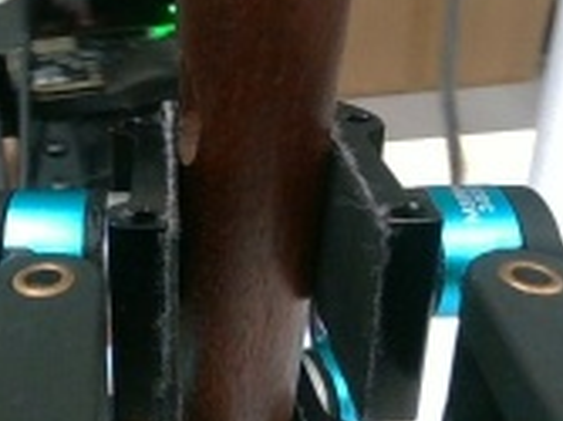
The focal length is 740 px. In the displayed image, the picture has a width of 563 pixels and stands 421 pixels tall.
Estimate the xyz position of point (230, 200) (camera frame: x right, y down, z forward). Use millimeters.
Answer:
(-6, -1, 85)

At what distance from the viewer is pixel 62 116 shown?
16.4 cm

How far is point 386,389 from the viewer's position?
0.084m

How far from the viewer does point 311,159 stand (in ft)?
0.283

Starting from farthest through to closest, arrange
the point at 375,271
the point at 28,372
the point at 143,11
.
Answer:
1. the point at 143,11
2. the point at 375,271
3. the point at 28,372

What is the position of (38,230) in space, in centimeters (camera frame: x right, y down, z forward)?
(-2.6, 0.2, 7.7)

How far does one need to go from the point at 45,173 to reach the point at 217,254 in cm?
8.0

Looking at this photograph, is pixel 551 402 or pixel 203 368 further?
pixel 203 368

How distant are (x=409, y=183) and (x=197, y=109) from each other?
1.720ft

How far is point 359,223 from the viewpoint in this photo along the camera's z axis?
0.083m

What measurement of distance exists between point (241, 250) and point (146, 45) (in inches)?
3.61

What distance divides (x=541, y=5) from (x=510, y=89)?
0.769 feet

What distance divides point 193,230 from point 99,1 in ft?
0.272

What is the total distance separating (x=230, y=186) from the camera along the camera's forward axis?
8.4 centimetres

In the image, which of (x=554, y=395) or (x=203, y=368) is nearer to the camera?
(x=554, y=395)

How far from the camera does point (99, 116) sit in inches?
6.53

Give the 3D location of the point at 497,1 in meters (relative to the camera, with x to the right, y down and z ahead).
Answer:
(0.536, -0.531, 1.907)

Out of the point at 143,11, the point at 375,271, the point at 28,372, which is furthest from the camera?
the point at 143,11

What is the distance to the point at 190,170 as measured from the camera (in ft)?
0.280

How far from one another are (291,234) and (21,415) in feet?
0.144

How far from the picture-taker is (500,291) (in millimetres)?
71

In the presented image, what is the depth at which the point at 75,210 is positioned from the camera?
0.260ft
